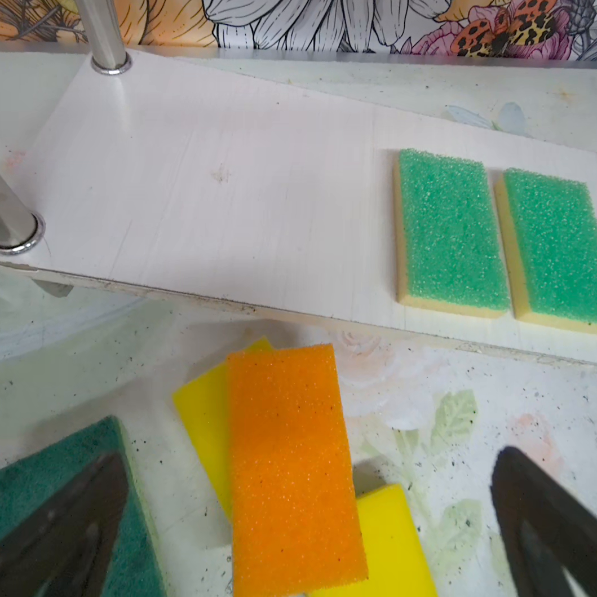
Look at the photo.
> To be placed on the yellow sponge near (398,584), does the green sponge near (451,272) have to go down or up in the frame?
down
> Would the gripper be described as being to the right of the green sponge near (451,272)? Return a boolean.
false
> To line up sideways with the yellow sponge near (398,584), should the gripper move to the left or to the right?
right
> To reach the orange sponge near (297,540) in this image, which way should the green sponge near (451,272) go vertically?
down
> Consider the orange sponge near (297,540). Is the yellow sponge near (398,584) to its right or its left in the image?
right
